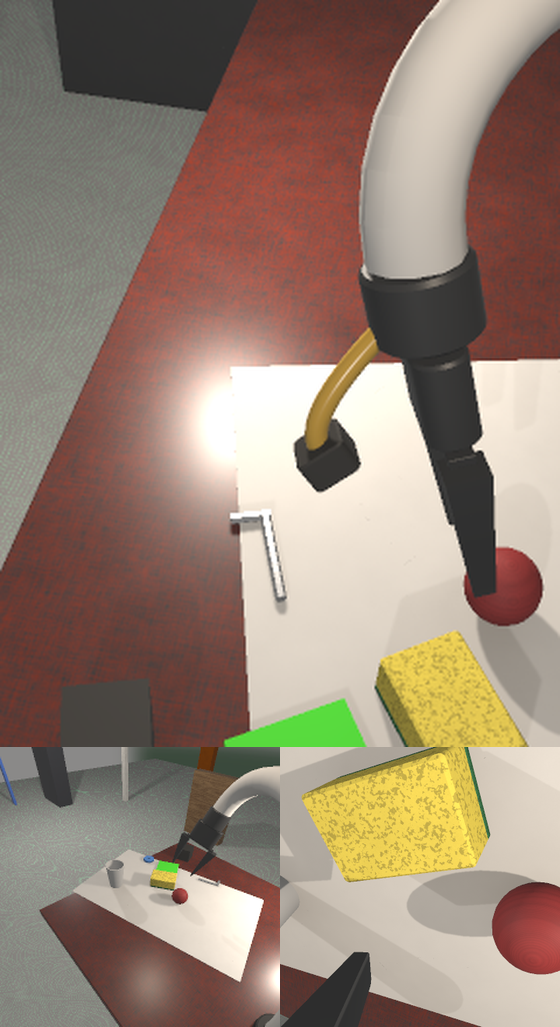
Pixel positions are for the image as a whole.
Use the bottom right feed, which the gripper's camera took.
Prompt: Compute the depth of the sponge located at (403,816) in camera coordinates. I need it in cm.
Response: 16.9 centimeters, roughly.

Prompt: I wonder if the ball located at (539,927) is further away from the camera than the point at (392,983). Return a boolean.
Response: false

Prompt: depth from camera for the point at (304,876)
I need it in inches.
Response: I'd say 11.5 inches.

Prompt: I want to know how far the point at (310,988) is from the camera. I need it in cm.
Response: I'd estimate 41.7 centimeters.

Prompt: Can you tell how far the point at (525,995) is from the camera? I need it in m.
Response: It's roughly 0.270 meters from the lens.

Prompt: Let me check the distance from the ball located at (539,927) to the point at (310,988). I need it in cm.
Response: 34.4 centimeters

